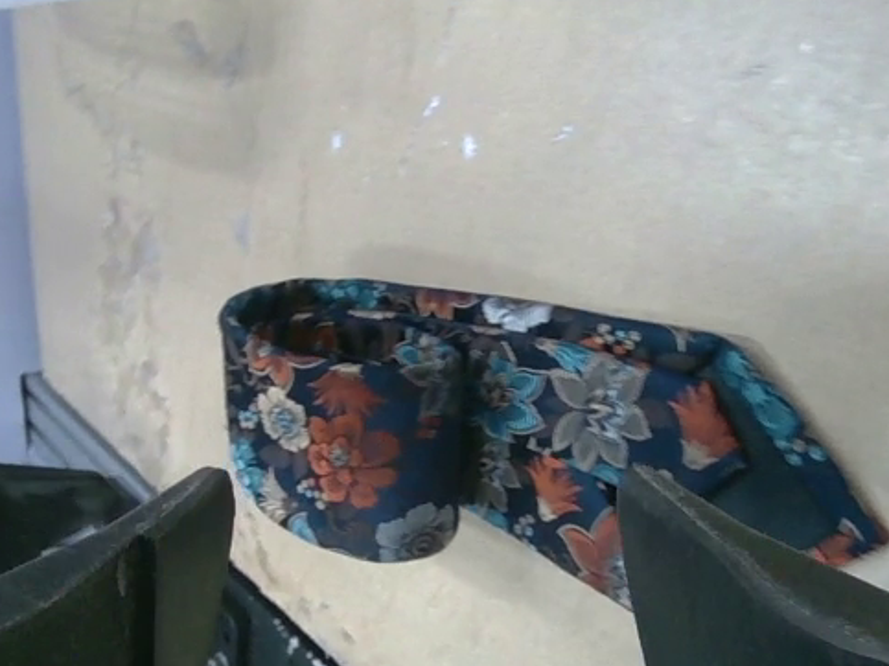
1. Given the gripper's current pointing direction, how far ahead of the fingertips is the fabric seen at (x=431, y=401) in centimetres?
Approximately 6.0 centimeters.
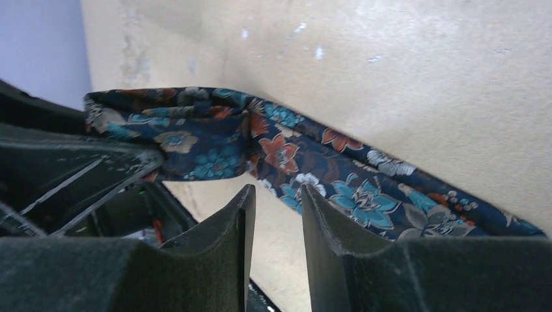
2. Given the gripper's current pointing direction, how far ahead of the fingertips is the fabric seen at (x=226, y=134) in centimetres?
Approximately 5.8 centimeters.
